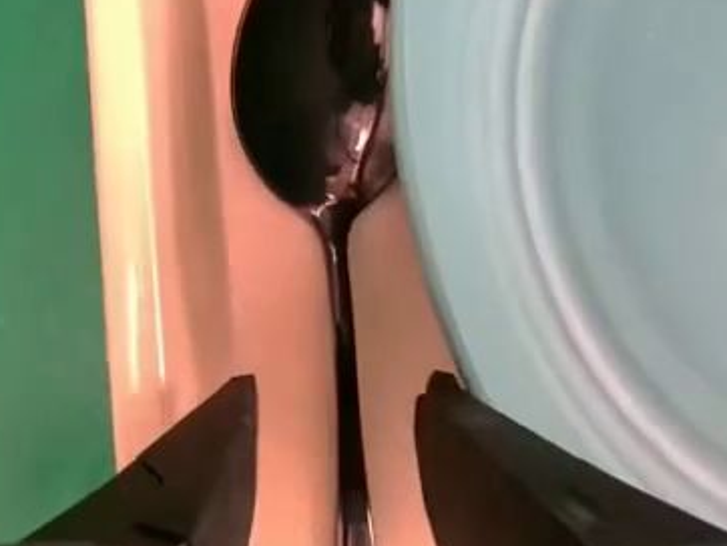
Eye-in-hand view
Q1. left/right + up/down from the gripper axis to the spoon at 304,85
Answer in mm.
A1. Left: 8 mm, then up: 50 mm.

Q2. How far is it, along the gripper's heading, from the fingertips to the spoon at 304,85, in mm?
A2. About 36 mm.

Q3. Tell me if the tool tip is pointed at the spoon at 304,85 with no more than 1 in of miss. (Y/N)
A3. N.

